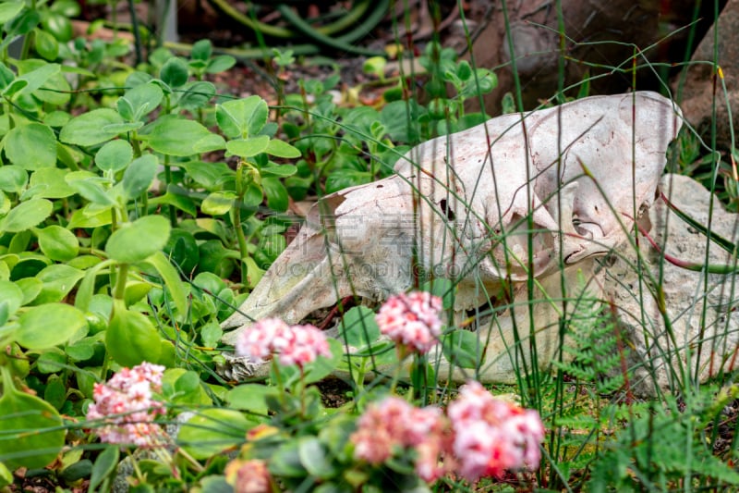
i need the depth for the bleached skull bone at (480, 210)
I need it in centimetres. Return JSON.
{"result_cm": 110.0}
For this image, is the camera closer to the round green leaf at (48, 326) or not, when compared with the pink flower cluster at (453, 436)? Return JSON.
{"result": false}
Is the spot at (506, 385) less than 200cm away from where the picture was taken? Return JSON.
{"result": true}
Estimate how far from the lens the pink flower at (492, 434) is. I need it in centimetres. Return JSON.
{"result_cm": 70.1}
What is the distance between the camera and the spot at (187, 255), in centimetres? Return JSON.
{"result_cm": 122.5}
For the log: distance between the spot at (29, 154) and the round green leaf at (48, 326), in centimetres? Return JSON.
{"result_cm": 32.3}
